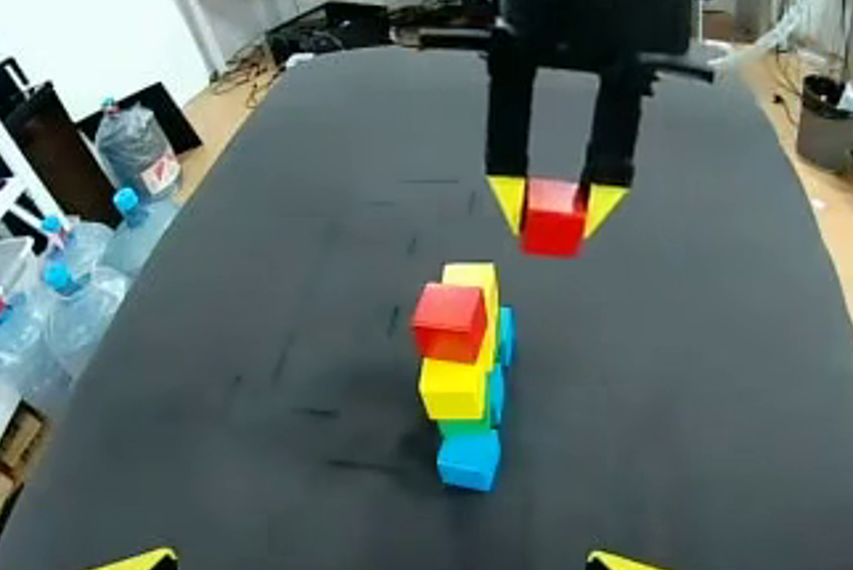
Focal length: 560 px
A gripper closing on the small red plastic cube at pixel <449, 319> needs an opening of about 3.6 centimetres.
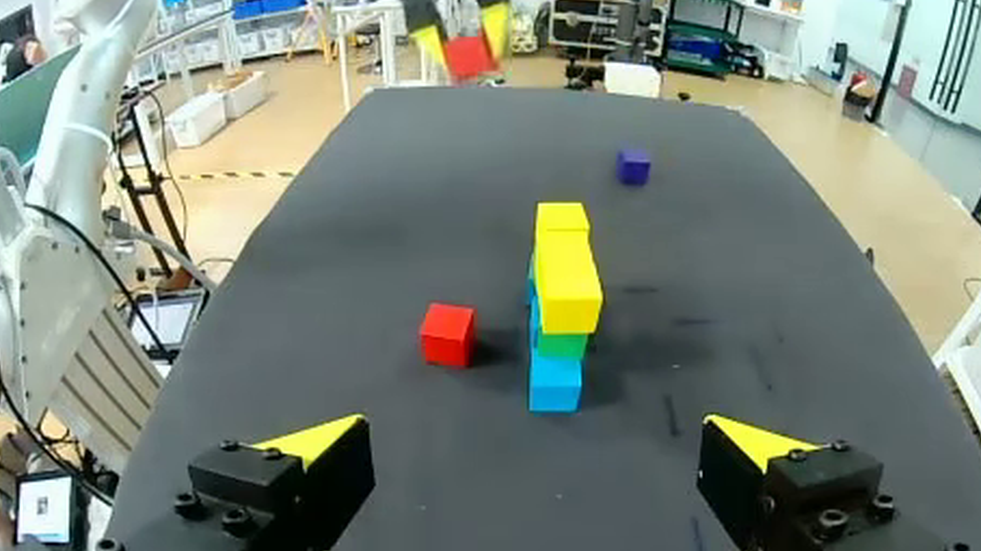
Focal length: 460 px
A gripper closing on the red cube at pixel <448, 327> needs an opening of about 3.5 centimetres.
